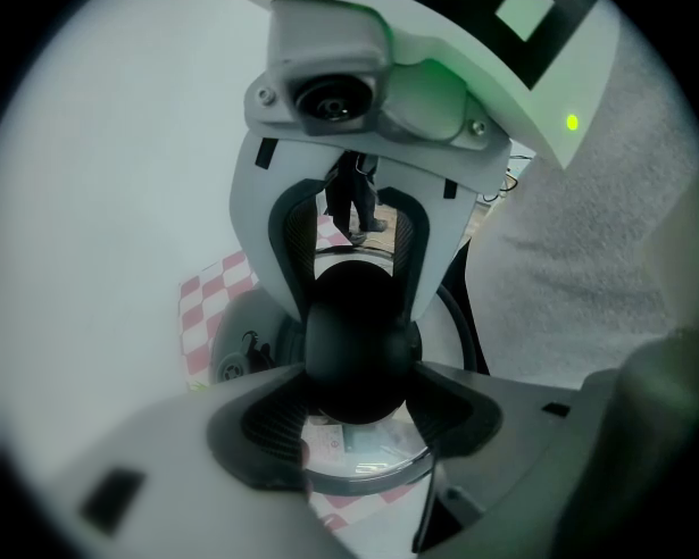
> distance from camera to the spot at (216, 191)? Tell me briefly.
Depth: 52.7 centimetres.
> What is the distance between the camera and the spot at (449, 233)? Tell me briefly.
Its depth is about 8.5 centimetres.
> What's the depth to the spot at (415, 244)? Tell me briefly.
That's 9.5 centimetres.
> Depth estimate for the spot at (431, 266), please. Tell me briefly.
9.7 centimetres.
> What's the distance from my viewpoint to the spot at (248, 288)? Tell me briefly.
It's 45.7 centimetres away.
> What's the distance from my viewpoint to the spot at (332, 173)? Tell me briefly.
Somewhere near 7.4 centimetres.
